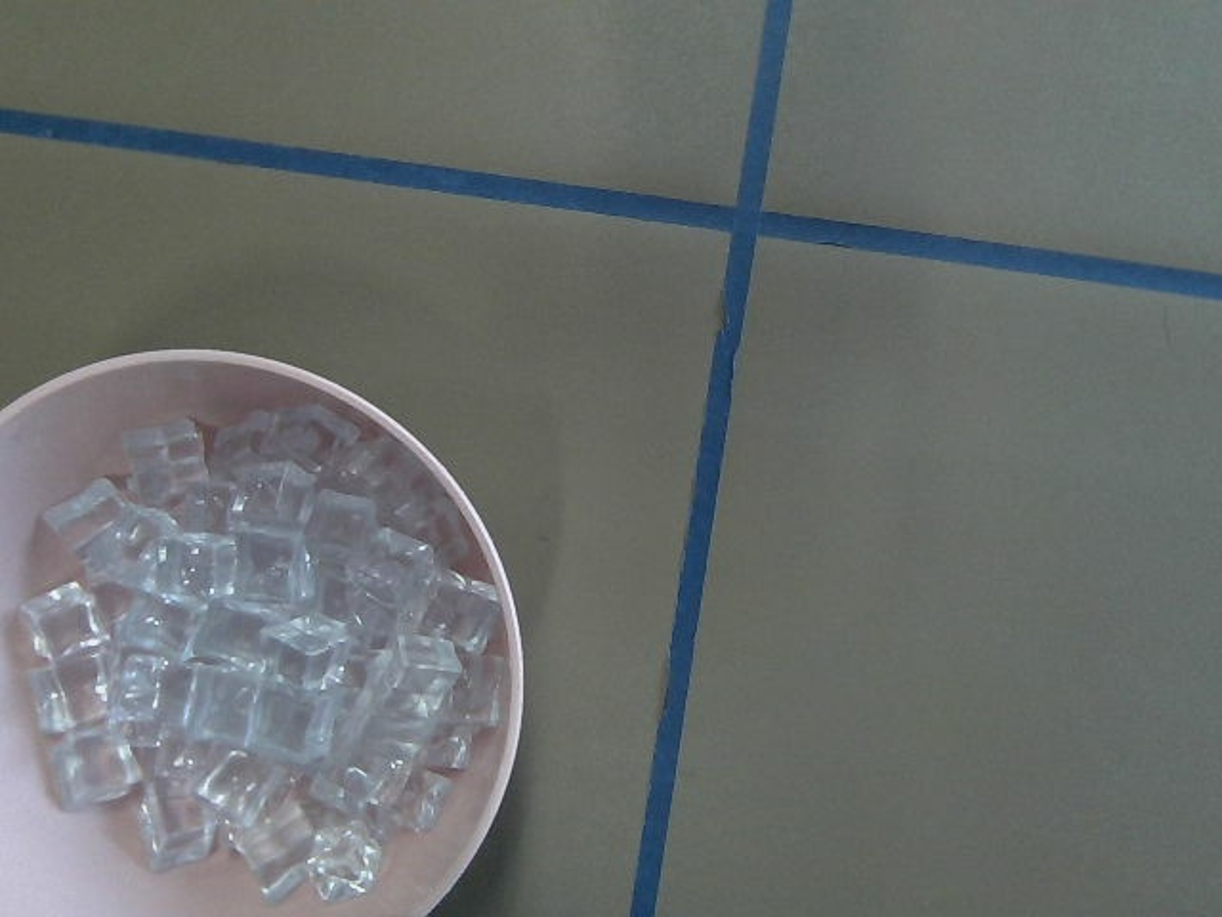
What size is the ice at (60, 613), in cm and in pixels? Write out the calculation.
Actual span: about 2.4 cm
Edge pixels: (52, 589), (74, 650)
Apparent span = sqrt((74 - 52)^2 + (650 - 589)^2) = 65 px
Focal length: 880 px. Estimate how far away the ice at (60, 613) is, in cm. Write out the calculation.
Depth = focal length * actual span / apparent span = 880 * 2.4 / 65 = 32.5 cm
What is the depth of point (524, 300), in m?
0.36
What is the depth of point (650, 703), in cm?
36.1
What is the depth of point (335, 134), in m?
0.36
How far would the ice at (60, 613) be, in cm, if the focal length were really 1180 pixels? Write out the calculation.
Depth = focal length * actual span / apparent span = 1180 * 2.4 / 65 = 43.6 cm
